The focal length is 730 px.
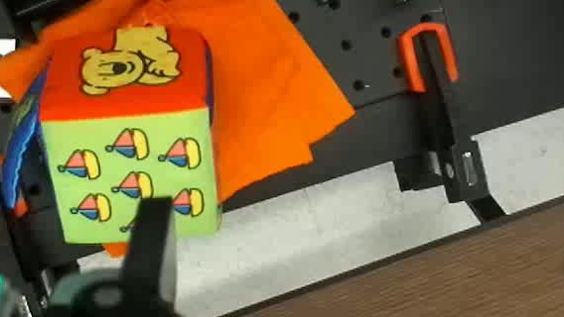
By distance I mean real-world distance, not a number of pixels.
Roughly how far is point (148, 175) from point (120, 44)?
91 millimetres

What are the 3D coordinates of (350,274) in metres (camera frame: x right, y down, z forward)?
(0.045, 0.078, 0.493)

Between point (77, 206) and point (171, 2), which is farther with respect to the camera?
point (171, 2)

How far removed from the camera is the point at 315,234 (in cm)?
123.2

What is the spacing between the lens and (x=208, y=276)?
3.998 feet

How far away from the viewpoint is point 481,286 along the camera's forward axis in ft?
1.63

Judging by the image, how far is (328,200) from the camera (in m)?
1.23

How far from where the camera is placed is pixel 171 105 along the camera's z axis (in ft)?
1.17

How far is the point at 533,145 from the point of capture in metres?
1.27

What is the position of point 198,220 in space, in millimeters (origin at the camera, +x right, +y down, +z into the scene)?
(-42, 31, 365)

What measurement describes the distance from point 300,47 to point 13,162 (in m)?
0.18

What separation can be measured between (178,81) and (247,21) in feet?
0.30

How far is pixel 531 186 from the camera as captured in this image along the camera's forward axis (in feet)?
4.18

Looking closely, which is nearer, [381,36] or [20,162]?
[20,162]

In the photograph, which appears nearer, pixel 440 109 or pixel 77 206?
pixel 77 206

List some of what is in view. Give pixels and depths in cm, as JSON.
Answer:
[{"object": "picture cube", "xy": [130, 168], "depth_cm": 35.8}]

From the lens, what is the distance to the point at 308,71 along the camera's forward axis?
0.46 metres

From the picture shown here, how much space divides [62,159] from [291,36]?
0.550 ft
